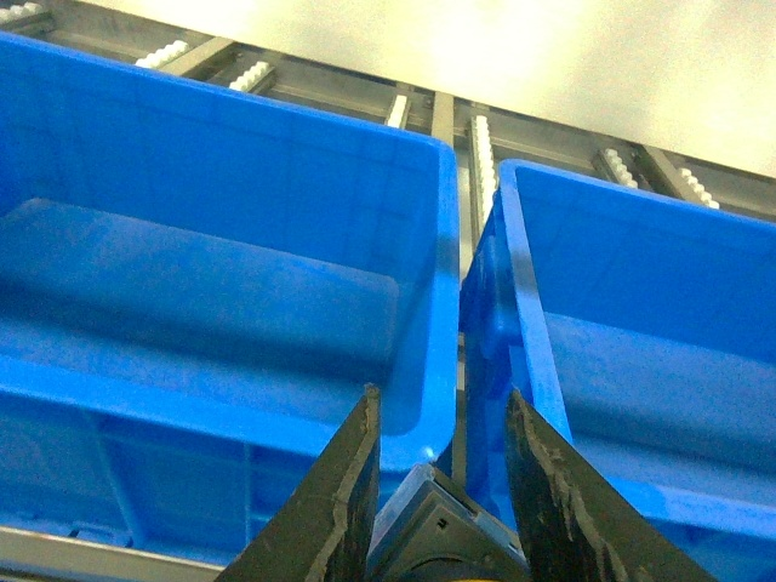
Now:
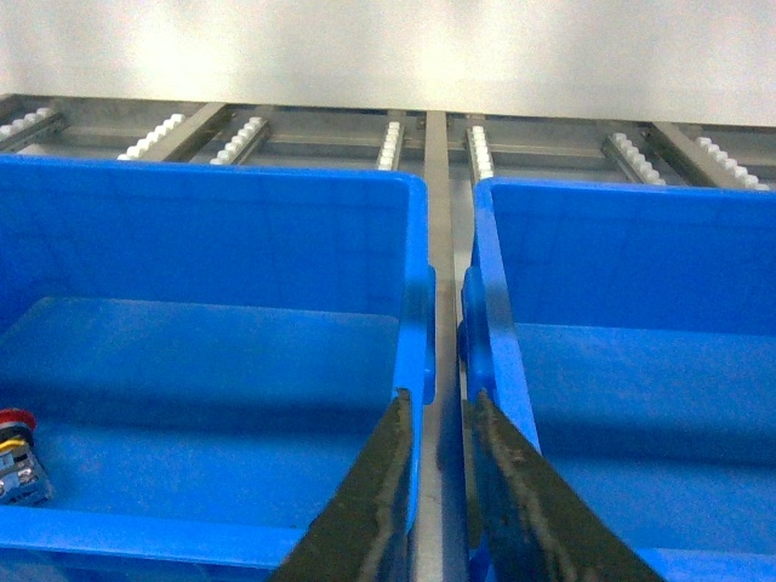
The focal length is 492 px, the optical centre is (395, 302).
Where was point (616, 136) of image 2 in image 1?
[608, 151]
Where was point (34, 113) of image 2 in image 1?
[21, 6]
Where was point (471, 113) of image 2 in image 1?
[476, 102]
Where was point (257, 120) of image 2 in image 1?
[264, 65]
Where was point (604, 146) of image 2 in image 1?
[595, 158]
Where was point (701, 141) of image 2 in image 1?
[682, 171]
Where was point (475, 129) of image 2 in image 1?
[479, 118]
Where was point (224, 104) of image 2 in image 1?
[232, 42]
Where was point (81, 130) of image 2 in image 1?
[71, 36]
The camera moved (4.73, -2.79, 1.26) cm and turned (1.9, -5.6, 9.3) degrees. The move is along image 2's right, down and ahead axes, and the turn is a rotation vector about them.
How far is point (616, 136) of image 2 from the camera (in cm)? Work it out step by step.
In image 1: (608, 151)
Lens distortion: small
Without the rotation = (608, 151) rotated by (-1.9, 5.6, -9.3) degrees = (637, 125)
Shift in x = 637 − 616 = 21 px
Pixels from centre = 637 − 395 = 242 px
Depth = (focal length × move right − pixels from centre × move ahead) / shift = (492 × 4.73 − 242 × 1.26) / 21 = (2327.16 − 304.92) / 21 = 2022.24 / 21 = 96.3 cm
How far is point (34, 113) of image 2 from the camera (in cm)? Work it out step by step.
In image 1: (21, 6)
Lens distortion: small
Without the rotation = (21, 6) rotated by (-1.9, 5.6, -9.3) degrees = (60, 102)
Shift in x = 60 − 34 = 26 px
Pixels from centre = 60 − 395 = -335 px
Depth = (focal length × move right − pixels from centre × move ahead) / shift = (492 × 4.73 − (-335) × 1.26) / 26 = (2327.16 − (-422.1)) / 26 = 2749.26 / 26 = 105.7 cm
